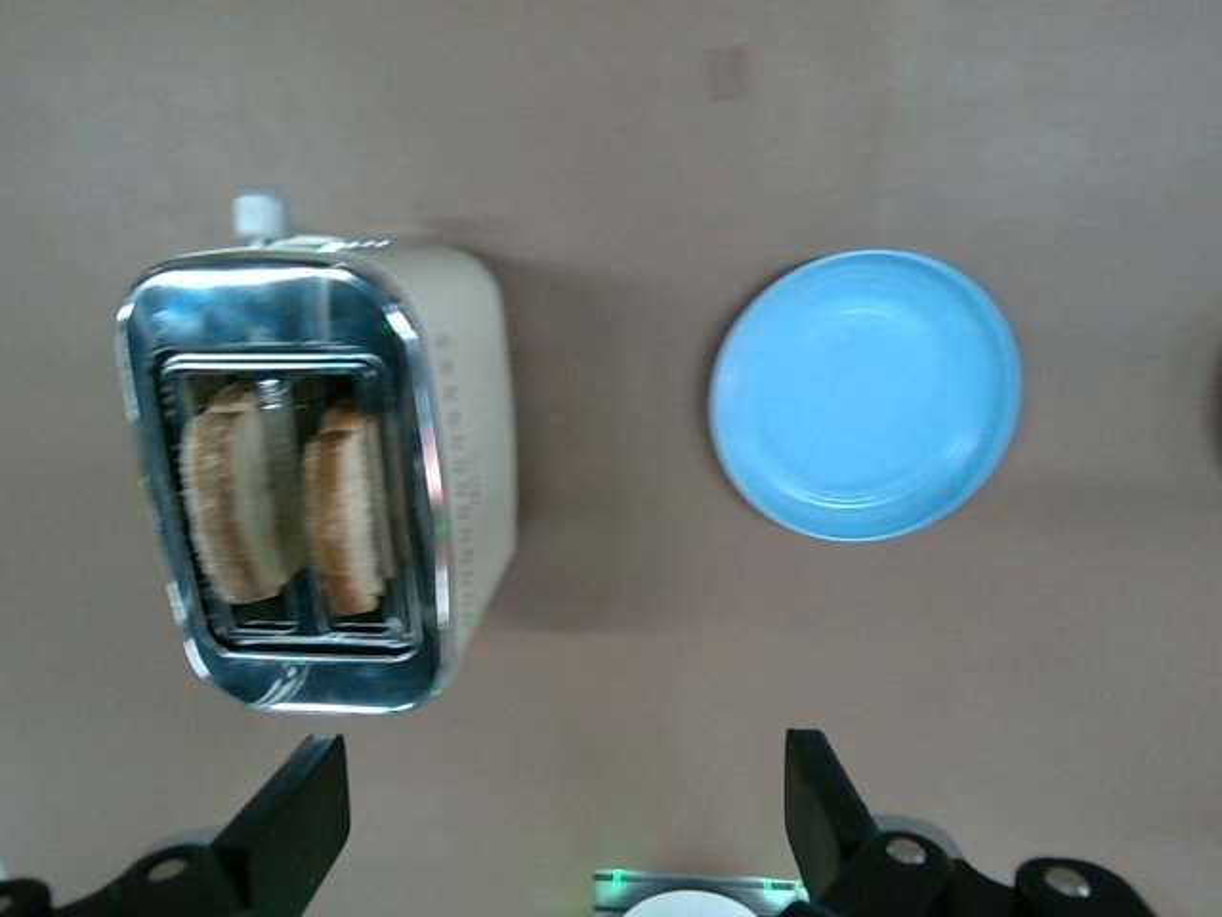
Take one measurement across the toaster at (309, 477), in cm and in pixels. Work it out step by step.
Actual span ≈ 20.9 cm
Opposite edges: (148, 494), (513, 457)
Apparent span = √((513 − 148)² + (494 − 457)²) = 367 px
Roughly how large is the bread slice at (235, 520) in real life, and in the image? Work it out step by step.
Actual span ≈ 9.5 cm
Opposite edges: (210, 402), (253, 600)
Apparent span = √((253 − 210)² + (600 − 402)²) = 203 px
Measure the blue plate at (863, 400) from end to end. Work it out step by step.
Actual span ≈ 20.3 cm
Opposite edges: (711, 395), (1018, 395)
Apparent span = 1018 − 711 = 307 px
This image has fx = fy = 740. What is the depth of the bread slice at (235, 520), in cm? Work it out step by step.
Distance from the camera = focal length × actual span / apparent span = 740 × 9.5 / 203 = 34.6 cm
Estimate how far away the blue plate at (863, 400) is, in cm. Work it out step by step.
Distance from the camera = focal length × actual span / apparent span = 740 × 20.3 / 307 = 48.9 cm
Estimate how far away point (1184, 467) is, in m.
0.51
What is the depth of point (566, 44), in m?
0.46
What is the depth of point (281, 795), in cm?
12.4
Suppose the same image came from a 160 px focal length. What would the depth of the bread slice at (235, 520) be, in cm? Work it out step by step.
Distance from the camera = focal length × actual span / apparent span = 160 × 9.5 / 203 = 7.5 cm
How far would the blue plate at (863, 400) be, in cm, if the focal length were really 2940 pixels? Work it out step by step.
Distance from the camera = focal length × actual span / apparent span = 2940 × 20.3 / 307 = 194.4 cm
